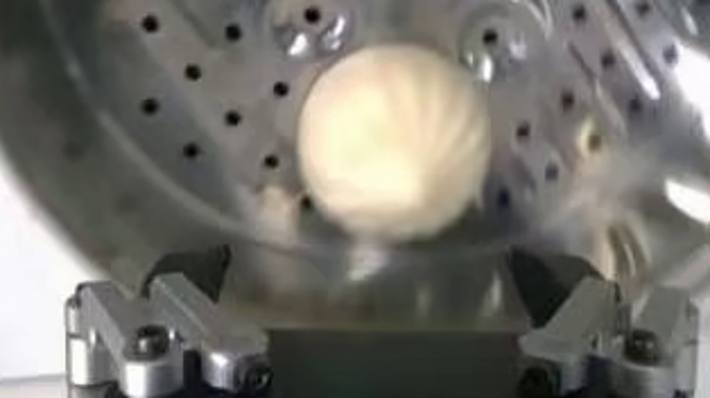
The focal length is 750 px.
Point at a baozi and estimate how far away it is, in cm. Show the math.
Position in the image: (392, 134)
Edges: (297, 143), (489, 143)
Apparent size = 489 - 297 = 192 px
True size ≈ 7.0 cm
Depth = focal length * true size / apparent size = 750 * 7.0 / 192 = 27.3 cm
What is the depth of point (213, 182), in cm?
30.6
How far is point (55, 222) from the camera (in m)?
0.232
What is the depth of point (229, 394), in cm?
14.6
